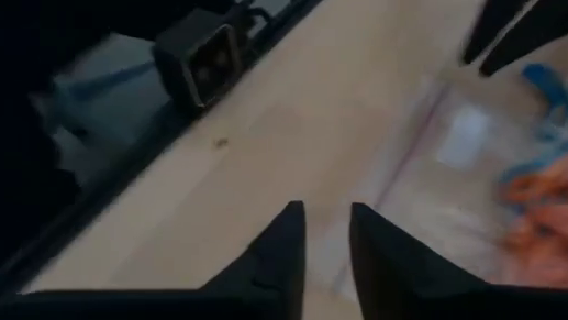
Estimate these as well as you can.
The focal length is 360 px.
Figure out the depth difference between pixel [342, 122] and the closer pixel [62, 267]
Measure in inches. Just the number.
2.1
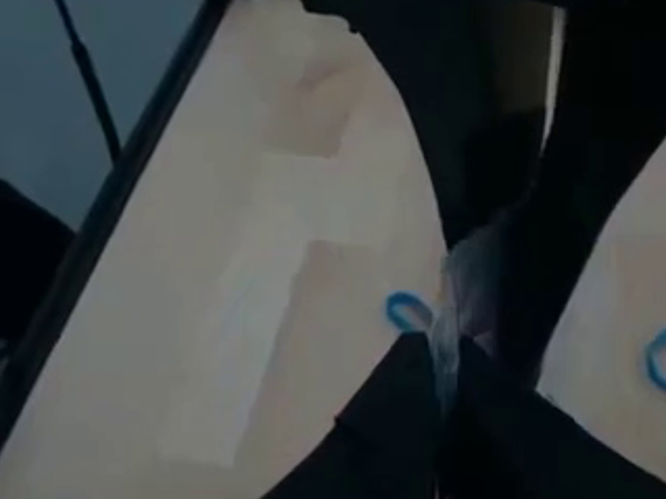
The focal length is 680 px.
Figure out the depth difference between pixel [107, 360] and the closer pixel [514, 253]
Measure in inches. Just the number.
9.8
